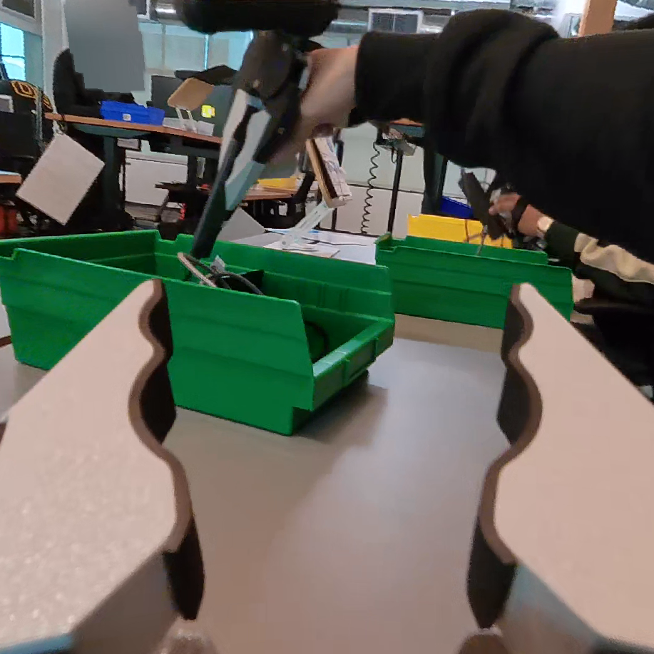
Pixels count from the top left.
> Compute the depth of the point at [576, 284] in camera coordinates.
42.7 in
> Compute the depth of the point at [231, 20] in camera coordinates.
17.0 in
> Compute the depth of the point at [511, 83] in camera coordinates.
16.3 in
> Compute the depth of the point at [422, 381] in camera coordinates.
22.2 in
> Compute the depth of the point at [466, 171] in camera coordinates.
57.8 in
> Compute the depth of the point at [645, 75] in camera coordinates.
14.3 in
